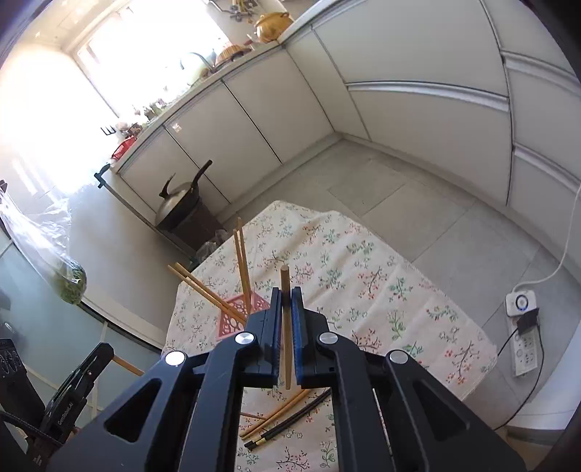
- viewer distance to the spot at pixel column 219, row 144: 114.1 centimeters
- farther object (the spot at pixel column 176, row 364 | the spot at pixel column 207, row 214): the spot at pixel column 207, row 214
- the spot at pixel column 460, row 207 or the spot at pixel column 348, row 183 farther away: the spot at pixel column 348, row 183
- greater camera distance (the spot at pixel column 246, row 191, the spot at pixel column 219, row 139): the spot at pixel column 246, row 191
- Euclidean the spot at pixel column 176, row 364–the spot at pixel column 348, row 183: 106.2 centimeters
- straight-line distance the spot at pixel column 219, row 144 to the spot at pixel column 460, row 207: 120.2 centimeters
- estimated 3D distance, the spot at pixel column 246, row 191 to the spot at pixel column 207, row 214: 33.2 centimeters
